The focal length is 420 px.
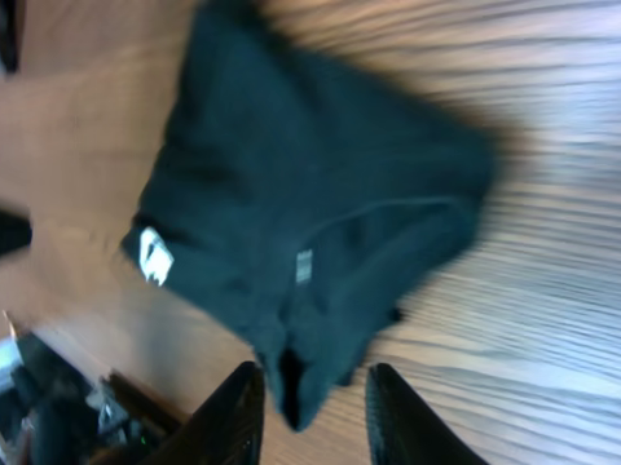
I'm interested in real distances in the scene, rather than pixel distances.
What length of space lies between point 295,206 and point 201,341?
0.731 ft

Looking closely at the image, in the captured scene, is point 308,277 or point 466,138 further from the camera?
point 308,277

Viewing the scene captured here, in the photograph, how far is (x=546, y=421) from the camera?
18.1 centimetres

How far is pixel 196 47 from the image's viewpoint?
0.223 meters

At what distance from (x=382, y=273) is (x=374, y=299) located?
0.047ft

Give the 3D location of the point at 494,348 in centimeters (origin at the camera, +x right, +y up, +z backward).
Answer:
(8.2, -5.2, -18.7)

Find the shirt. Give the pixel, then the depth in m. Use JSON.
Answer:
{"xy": [304, 220], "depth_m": 0.192}

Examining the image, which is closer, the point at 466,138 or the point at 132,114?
the point at 466,138

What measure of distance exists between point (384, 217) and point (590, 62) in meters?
0.086

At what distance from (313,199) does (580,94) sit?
0.348ft

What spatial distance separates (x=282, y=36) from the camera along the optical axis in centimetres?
21.0

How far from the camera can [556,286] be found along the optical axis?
0.162 metres

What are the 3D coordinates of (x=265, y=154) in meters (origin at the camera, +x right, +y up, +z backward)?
(-0.021, 0.038, -0.203)

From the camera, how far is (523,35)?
14.4cm

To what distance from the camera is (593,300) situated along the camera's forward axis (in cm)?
15.5

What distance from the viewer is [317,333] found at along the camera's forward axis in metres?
0.214

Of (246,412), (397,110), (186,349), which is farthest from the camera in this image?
(186,349)

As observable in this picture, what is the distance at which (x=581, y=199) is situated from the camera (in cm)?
14.8
